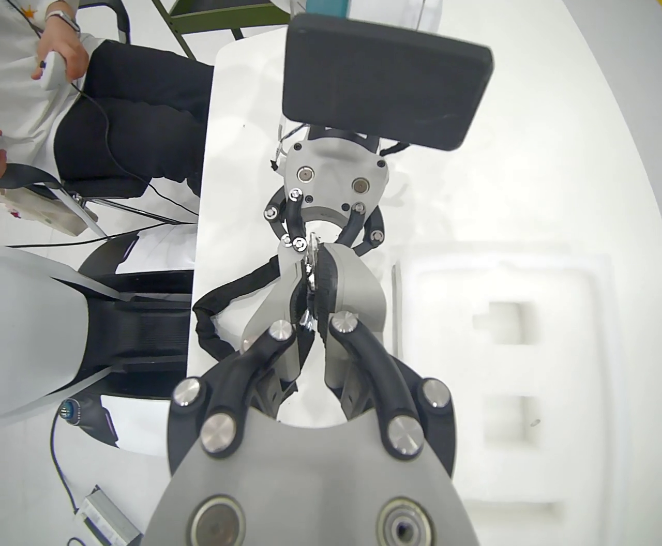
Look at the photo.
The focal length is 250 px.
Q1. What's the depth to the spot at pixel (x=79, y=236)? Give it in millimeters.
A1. 839 millimeters

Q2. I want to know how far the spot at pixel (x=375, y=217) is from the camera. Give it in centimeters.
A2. 17.9 centimeters

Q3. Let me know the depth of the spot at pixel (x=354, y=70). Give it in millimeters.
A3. 75 millimeters

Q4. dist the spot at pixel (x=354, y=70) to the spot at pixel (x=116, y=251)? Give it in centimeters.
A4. 83.6 centimeters

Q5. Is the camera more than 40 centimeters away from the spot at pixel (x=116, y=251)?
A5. yes

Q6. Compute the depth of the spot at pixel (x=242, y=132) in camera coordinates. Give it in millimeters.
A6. 389 millimeters

